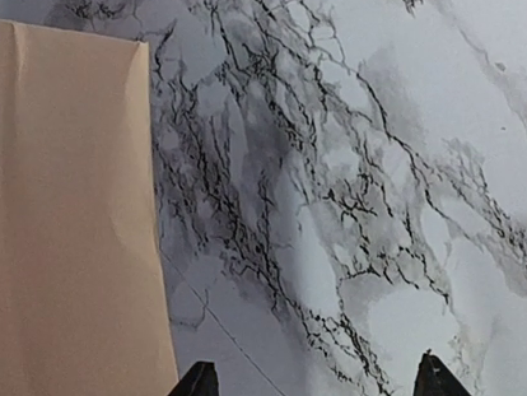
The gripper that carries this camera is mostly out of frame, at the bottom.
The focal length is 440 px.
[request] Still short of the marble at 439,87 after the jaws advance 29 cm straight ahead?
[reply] No
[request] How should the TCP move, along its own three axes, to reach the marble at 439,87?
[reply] Right: 6.5 cm, then up: 2.7 cm, then forward: 14.9 cm
